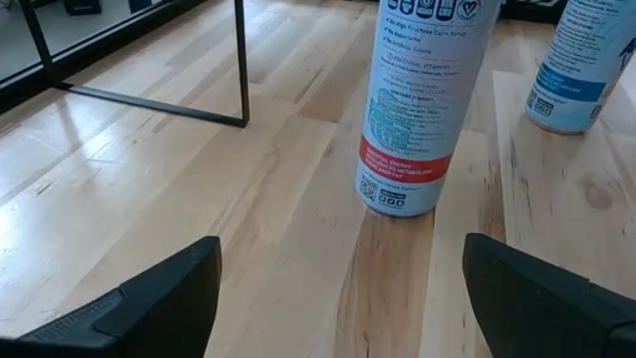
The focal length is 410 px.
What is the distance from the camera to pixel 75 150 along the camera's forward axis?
30.3 cm

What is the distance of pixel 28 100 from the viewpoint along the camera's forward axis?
35.7cm

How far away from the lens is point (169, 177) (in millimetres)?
285

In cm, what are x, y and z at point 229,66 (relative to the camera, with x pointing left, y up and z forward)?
(9.4, 11.9, 43.1)

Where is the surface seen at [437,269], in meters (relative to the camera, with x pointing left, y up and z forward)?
(-0.068, -0.052, 0.233)

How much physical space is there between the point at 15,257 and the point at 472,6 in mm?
272

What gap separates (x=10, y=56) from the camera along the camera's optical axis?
7.732 ft

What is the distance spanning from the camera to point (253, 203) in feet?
0.88

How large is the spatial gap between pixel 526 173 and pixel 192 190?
0.25 m

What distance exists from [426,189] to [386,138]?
44mm

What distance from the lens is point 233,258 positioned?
232mm

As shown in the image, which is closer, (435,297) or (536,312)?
(536,312)

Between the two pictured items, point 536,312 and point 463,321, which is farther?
point 463,321

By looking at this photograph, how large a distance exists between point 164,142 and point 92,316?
0.27 meters

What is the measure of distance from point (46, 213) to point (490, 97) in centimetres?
38.8

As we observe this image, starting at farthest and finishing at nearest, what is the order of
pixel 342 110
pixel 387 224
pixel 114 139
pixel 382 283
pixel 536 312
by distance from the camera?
pixel 342 110 → pixel 114 139 → pixel 387 224 → pixel 382 283 → pixel 536 312

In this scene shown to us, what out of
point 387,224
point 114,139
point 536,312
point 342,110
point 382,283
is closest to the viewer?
point 536,312

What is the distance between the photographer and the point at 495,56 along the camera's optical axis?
18.99 inches

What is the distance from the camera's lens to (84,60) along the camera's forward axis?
414 millimetres

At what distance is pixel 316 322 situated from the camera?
20.3 cm

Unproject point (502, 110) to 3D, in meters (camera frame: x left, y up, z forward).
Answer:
(-0.172, 0.064, 0.384)

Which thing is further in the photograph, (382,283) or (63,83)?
(63,83)

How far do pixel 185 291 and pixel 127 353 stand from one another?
0.070ft
